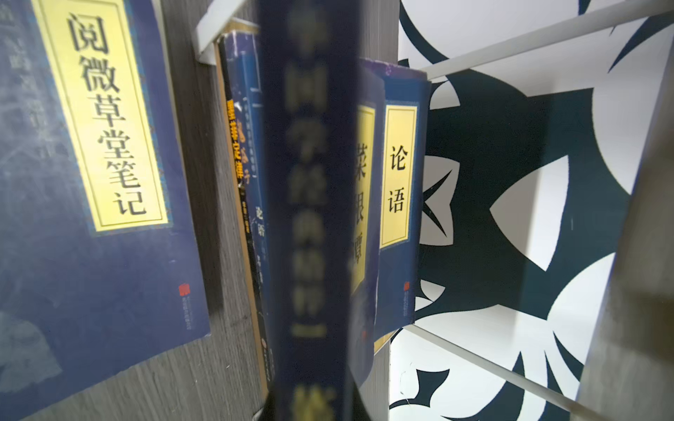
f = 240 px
if the hand moves 2.2 in straight ahead, does it still fall short of the book at [104, 297] -> no
Where is the book at [104, 297] left-right relative to the gripper fingers, and how far? (Unit: inches) Just the number. Use signs: + is left. -> 4.4
Where does the label at [83, 28] sit, left or right, with respect to the gripper? -> left
